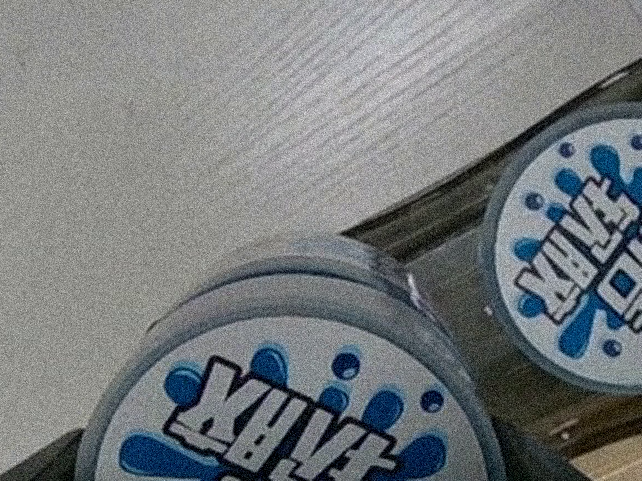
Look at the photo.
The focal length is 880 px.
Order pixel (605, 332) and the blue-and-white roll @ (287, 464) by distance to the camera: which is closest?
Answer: The blue-and-white roll @ (287, 464)
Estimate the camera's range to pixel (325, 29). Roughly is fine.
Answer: Around 11 in
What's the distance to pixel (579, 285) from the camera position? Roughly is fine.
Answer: Around 7 in
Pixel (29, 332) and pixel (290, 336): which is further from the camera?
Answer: Pixel (29, 332)
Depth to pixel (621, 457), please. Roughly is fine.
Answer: Around 10 in
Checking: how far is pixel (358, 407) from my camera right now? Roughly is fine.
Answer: Around 5 in
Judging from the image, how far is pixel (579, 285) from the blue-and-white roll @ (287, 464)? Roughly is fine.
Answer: Around 4 in
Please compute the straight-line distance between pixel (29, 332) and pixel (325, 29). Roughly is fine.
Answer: Around 5 in
